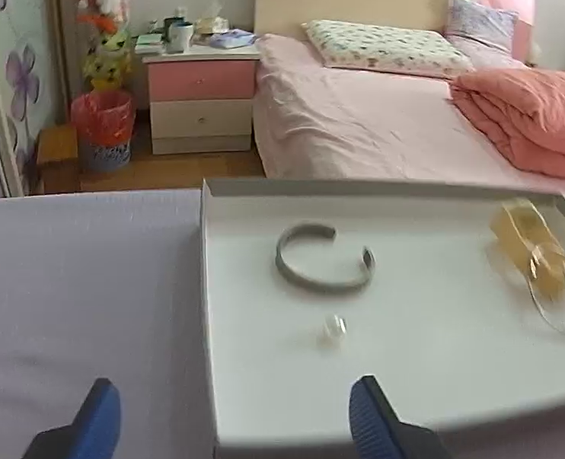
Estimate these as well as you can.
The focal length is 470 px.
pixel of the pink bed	[376, 119]
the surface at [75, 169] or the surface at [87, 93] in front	the surface at [75, 169]
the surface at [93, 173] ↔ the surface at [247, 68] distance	0.76m
